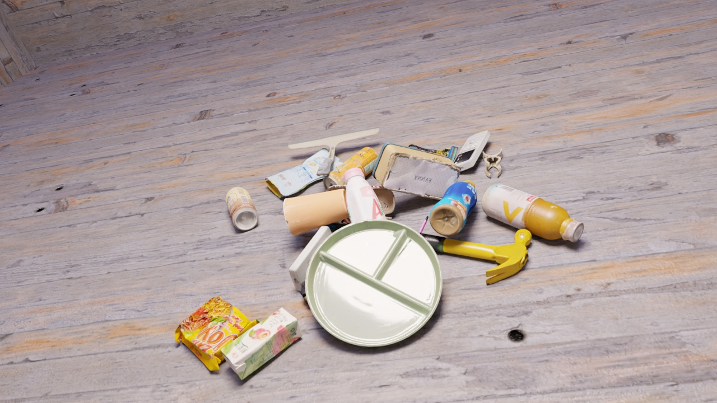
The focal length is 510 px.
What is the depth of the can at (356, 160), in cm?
121.4
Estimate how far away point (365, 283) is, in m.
0.851
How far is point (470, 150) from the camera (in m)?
1.190
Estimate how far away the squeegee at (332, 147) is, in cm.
124.0
